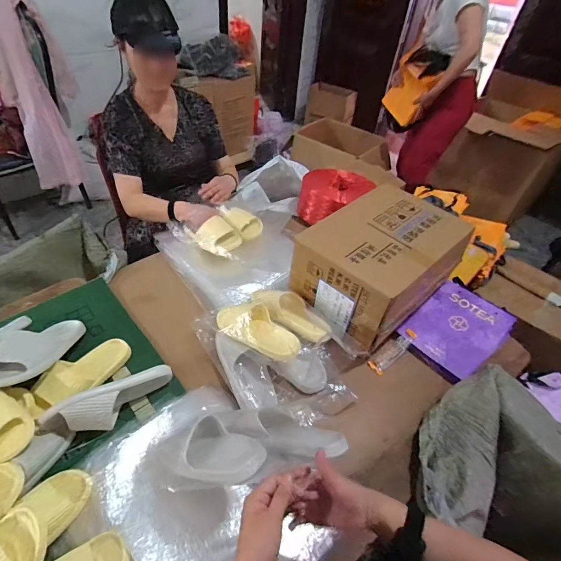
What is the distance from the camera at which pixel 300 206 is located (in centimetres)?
126.6

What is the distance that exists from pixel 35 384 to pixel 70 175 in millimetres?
1598

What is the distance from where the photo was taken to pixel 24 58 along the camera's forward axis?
1625 mm

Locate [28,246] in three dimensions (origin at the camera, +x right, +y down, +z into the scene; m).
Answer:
(-0.766, -0.097, 1.045)

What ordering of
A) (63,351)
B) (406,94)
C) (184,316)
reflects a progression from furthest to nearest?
(406,94), (184,316), (63,351)

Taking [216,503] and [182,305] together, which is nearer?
[216,503]

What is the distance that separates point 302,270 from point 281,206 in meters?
0.438

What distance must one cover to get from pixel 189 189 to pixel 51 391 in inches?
31.70

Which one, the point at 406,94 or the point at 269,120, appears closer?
the point at 406,94

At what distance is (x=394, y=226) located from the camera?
2.903ft

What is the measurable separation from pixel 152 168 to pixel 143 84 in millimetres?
230

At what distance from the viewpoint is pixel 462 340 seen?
0.898m

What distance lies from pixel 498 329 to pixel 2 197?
2.339 m

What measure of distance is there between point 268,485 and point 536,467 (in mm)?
612

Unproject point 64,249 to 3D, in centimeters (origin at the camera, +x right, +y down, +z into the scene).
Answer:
(-70.9, -9.2, 113.2)

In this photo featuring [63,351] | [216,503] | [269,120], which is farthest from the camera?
[269,120]

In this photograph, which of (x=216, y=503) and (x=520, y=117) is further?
(x=520, y=117)

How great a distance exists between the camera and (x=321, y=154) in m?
1.879

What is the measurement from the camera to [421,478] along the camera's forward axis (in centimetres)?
65.7

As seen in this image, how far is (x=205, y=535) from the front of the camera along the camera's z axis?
0.557 meters

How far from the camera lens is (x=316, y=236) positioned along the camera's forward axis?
824mm

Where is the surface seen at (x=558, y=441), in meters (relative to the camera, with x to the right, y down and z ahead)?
(0.564, 0.333, 0.699)

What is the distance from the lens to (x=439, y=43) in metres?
1.556
